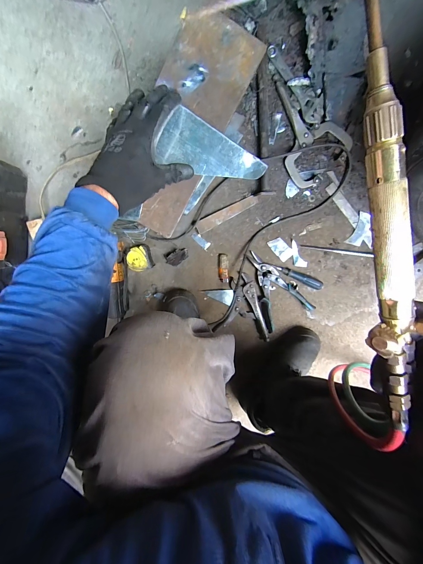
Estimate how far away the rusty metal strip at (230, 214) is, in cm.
63.2
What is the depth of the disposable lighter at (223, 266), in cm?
65.7
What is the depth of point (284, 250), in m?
0.656
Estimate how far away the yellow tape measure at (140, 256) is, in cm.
64.2
